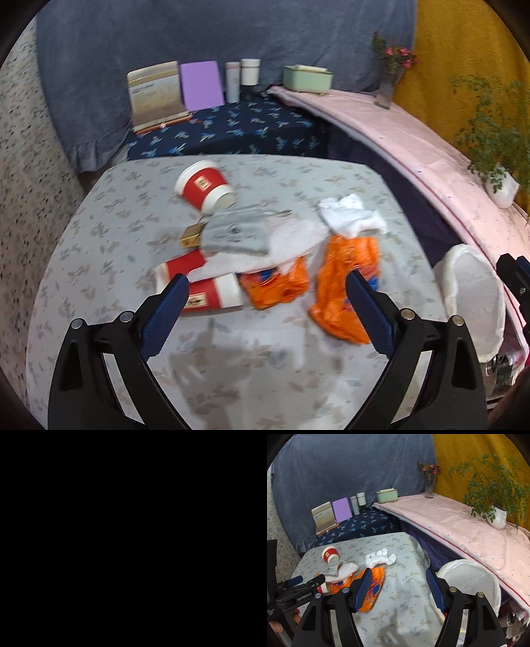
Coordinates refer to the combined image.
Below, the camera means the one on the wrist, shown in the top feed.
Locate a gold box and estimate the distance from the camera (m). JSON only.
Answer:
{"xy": [191, 236], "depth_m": 0.228}

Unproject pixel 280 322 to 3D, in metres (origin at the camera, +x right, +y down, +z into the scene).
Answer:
(0.016, 0.119, 0.202)

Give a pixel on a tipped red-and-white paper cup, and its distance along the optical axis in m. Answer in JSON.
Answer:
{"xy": [206, 190], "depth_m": 0.292}

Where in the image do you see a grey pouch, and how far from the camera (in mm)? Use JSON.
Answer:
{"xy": [237, 235], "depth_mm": 227}

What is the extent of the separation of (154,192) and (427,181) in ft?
1.951

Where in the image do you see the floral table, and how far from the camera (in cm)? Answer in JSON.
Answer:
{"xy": [231, 364], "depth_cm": 16.7}

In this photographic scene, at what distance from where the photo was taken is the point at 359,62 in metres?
0.799

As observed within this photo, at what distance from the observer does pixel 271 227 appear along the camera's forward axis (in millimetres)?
254

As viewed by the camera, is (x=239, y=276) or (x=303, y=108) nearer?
(x=239, y=276)

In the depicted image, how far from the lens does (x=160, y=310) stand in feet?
0.243

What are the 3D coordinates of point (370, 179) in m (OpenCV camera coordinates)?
(0.232, -0.080, 0.406)

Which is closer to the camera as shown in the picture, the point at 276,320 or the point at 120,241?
the point at 276,320

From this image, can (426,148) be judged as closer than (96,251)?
No

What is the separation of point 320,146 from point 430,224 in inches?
20.32

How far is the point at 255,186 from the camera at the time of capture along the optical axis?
0.356 metres

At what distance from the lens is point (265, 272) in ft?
0.781

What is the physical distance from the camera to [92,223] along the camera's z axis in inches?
10.83

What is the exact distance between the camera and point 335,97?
78.3cm

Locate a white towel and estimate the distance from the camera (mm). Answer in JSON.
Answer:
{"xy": [292, 241], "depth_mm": 236}

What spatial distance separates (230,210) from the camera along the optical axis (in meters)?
0.281

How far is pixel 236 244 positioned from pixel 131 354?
0.175 metres

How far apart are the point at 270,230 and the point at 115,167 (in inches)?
17.28

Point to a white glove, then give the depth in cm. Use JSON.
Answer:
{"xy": [350, 215], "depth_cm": 28.7}
